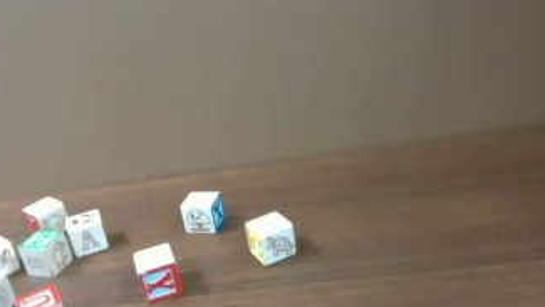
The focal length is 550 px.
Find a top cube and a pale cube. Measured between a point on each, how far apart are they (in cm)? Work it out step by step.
Top cube: at (203, 205), depth ≈ 50.5 cm
Pale cube: at (44, 249), depth ≈ 47.4 cm
Difference across the image ≈ 14.0 cm
Depth difference = 50.5 − 47.4 = 3.1 cm
Total distance = √(difference across the image² + depth difference²) = √(14.0² + 3.1²) = 14.3 cm
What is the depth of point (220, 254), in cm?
47.9
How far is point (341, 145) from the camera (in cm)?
64.3
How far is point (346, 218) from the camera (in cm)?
50.3
